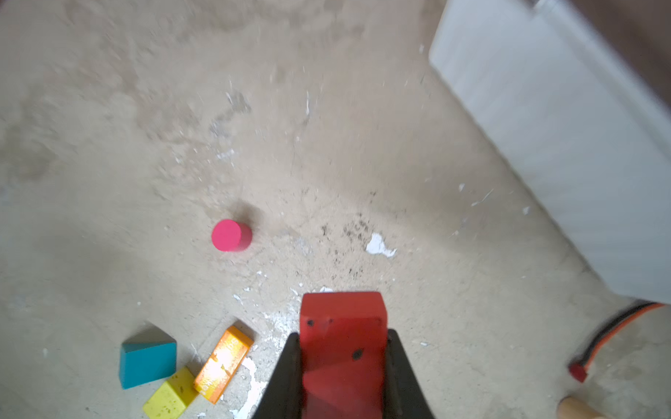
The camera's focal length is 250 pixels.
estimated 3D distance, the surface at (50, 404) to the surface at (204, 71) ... 36.7 cm
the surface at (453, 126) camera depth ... 28.3 cm
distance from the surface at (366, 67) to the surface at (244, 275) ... 26.5 cm
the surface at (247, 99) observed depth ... 29.3 cm
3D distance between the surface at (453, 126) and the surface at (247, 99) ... 24.3 cm
